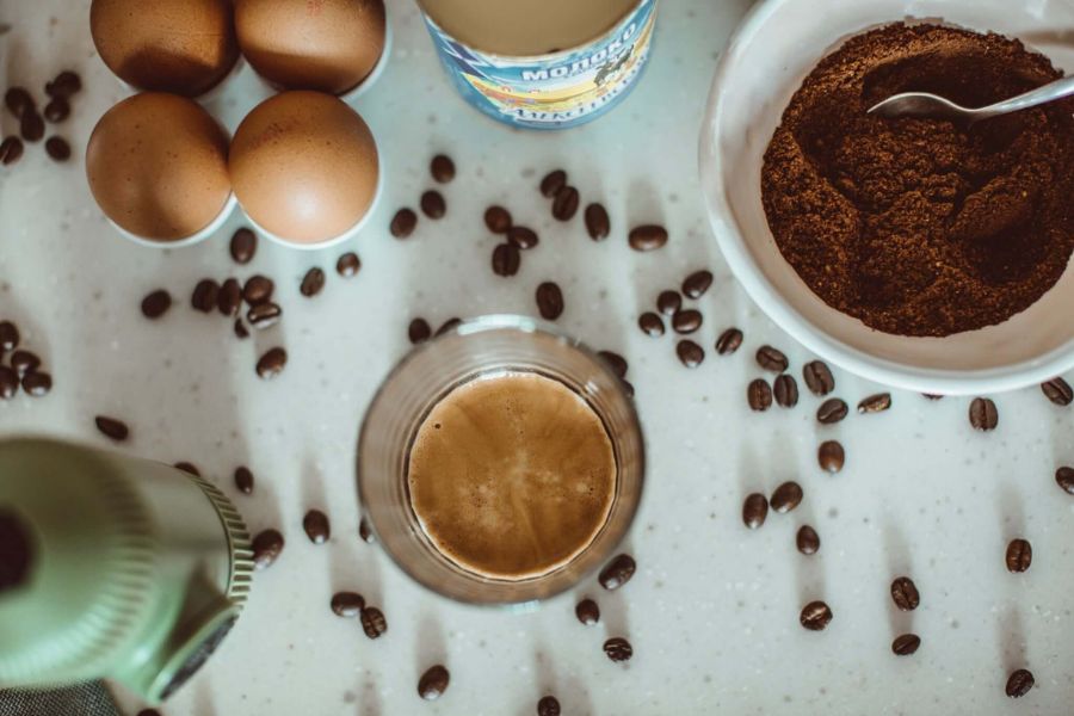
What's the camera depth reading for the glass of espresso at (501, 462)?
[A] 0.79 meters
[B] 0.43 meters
[B]
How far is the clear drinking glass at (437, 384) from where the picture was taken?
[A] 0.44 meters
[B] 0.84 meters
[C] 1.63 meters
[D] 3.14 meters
[A]
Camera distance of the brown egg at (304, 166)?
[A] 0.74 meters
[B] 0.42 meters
[B]
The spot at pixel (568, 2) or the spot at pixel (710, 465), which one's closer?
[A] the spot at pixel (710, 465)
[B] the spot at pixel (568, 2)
[B]
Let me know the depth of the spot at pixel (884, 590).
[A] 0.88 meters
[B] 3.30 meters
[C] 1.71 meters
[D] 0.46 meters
[D]
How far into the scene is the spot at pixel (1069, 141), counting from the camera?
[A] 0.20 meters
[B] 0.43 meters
[B]
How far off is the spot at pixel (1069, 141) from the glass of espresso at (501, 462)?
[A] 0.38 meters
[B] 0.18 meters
[B]
